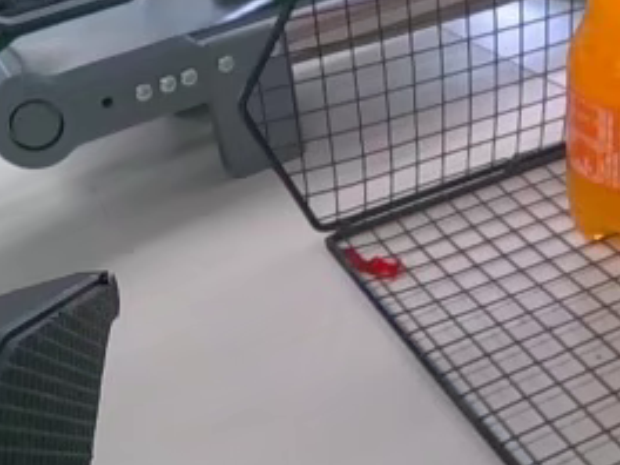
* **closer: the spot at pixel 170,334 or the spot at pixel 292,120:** spot at pixel 170,334
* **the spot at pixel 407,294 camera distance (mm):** 360
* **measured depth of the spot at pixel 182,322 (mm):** 372
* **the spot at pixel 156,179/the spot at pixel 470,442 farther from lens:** spot at pixel 156,179
